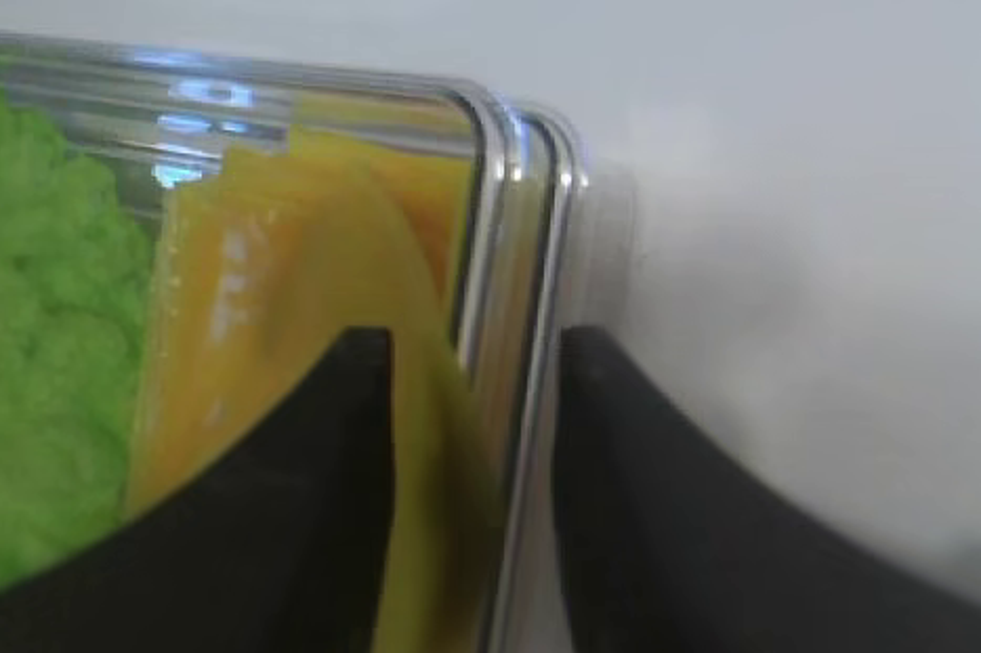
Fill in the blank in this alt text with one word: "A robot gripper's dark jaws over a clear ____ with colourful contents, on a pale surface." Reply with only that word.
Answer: container
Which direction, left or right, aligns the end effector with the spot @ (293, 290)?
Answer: Left.
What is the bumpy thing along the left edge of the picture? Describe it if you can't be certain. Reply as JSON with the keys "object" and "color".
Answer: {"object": "leafy, lettuce-like item", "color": "green"}
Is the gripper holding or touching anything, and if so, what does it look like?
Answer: A long yellow object with a rounded, tapered tip is between the gripper's dark jaws.
